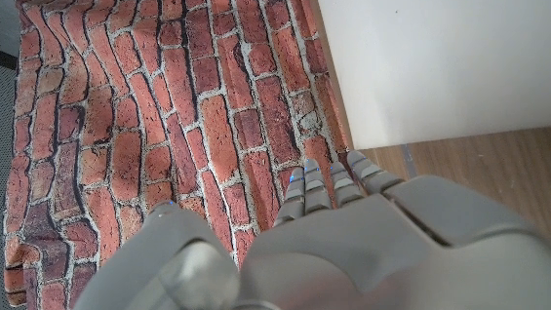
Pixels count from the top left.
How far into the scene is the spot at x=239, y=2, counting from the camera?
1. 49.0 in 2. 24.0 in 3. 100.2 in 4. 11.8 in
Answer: 2.
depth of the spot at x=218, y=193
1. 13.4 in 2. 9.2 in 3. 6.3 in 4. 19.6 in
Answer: 4.
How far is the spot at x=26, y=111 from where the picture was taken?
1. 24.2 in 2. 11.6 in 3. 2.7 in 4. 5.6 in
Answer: 1.
